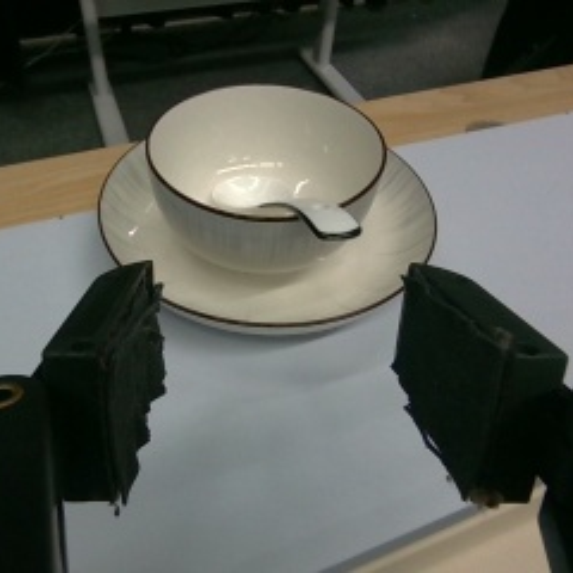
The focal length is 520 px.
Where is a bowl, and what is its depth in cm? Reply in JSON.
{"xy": [254, 139], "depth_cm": 29.1}
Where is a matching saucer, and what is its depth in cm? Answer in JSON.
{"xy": [292, 304], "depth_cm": 26.3}
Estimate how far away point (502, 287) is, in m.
0.282
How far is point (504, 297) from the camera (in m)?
0.278
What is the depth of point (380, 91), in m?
1.657
